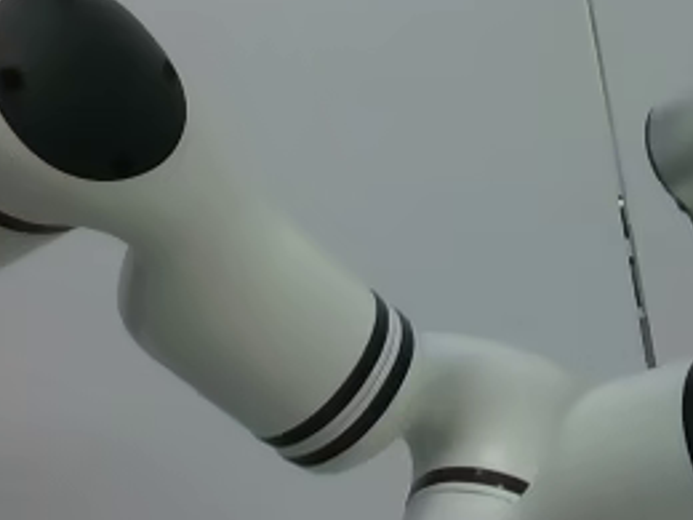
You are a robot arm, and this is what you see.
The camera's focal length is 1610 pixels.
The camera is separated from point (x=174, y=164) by 471 mm.
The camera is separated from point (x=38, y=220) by 467 mm.
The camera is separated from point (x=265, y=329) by 498 mm.
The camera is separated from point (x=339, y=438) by 519 mm.
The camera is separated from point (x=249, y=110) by 817 mm.
